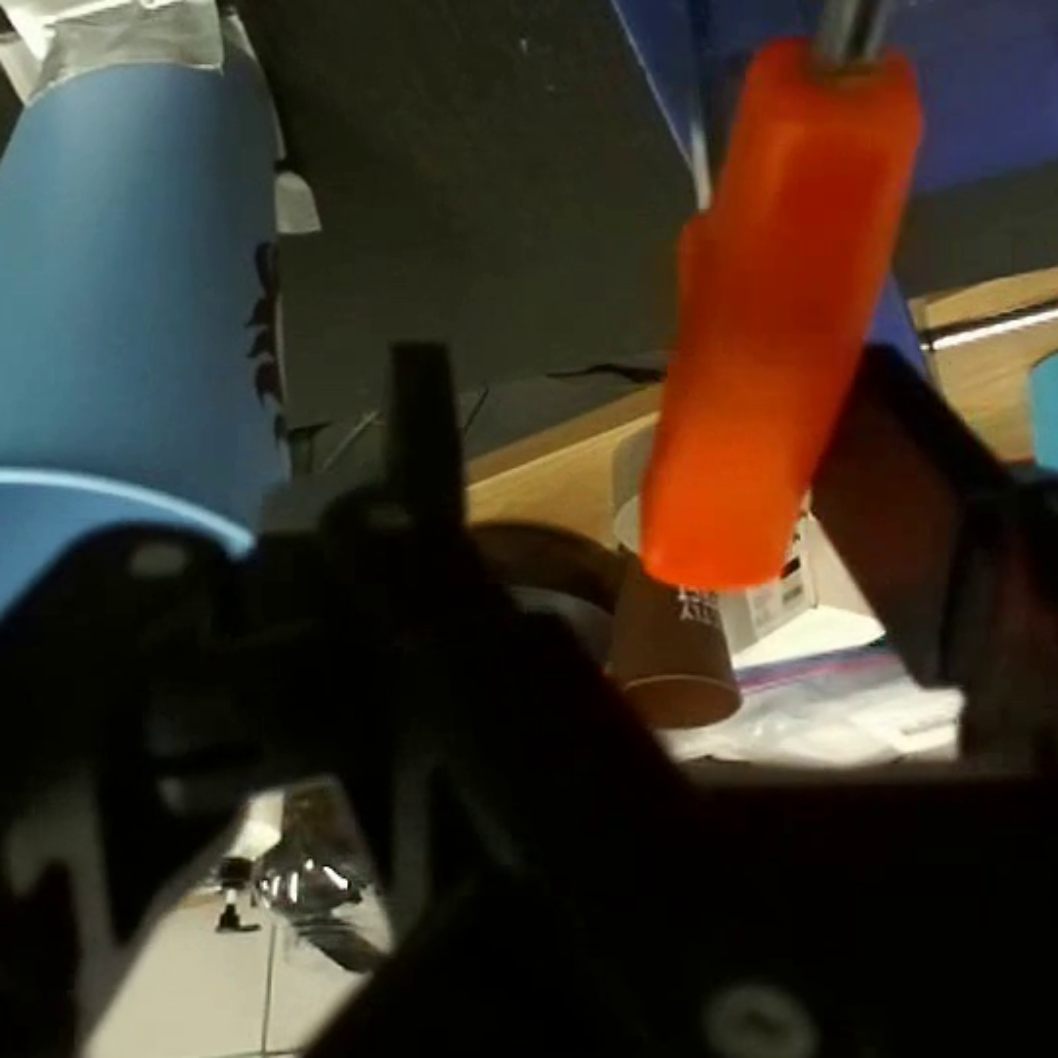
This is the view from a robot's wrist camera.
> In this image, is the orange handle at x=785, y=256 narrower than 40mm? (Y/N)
Y
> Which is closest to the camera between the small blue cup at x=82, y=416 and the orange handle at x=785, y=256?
Going with the orange handle.
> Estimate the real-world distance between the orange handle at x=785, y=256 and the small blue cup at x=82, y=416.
roughly 140mm
